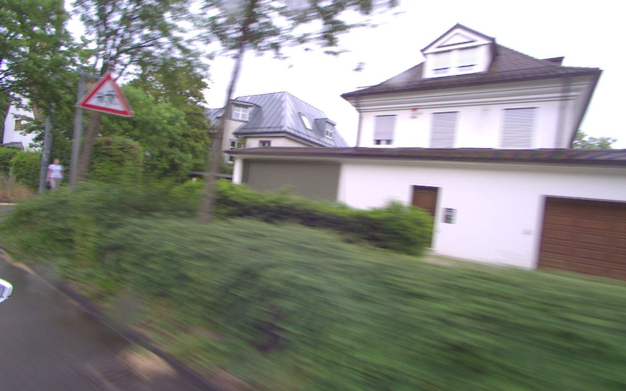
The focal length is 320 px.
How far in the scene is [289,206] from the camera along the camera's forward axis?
7322 mm

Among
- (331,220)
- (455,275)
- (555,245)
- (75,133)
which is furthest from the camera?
(75,133)

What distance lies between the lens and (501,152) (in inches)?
450

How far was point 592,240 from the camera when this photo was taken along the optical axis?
9.32 m

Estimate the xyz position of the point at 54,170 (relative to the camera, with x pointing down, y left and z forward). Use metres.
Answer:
(-1.34, 10.67, 13.20)

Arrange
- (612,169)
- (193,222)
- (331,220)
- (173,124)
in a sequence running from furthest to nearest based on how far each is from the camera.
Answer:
(173,124) > (612,169) > (331,220) > (193,222)

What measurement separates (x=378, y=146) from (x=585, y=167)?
30.1ft

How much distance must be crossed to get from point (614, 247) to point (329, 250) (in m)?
10.0

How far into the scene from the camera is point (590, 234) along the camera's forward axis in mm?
9371

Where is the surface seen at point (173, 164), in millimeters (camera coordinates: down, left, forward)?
(-2317, 8560, 19503)

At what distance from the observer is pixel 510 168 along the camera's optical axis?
10.2 m

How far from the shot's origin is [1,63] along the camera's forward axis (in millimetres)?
11259

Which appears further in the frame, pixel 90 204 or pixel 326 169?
pixel 326 169

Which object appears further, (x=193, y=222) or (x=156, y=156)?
(x=156, y=156)

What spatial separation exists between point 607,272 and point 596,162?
9.92 feet

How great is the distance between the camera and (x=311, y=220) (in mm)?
7500

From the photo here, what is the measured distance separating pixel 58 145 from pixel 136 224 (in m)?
15.6

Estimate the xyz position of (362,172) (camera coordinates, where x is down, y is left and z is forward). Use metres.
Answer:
(-1.26, -1.97, 13.23)

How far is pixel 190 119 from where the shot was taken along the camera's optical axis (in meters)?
21.7

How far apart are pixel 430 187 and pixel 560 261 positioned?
14.4 feet

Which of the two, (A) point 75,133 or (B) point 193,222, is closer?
(B) point 193,222

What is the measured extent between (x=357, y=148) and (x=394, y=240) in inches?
381

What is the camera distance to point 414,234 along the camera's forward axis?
604 cm
